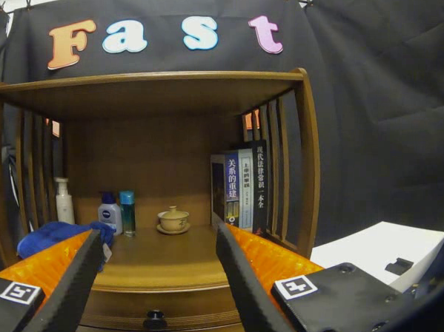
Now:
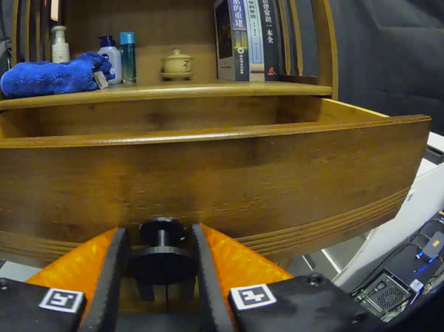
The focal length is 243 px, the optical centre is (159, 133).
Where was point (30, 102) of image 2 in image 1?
hidden
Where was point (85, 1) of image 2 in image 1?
[85, 141]
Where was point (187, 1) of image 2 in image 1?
[185, 148]
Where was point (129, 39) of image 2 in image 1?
[129, 200]
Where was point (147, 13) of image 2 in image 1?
[145, 162]
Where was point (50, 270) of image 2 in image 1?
on the gripper
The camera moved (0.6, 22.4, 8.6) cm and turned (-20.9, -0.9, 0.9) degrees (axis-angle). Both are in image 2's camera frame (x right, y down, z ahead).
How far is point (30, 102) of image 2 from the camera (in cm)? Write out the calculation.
In image 1: hidden, so can't triangulate
Depth by eye ≈ 31.6 cm
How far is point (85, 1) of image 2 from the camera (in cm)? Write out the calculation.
In image 1: (85, 141)
Lens distortion: too large to triangulate
Depth by eye ≈ 58.4 cm
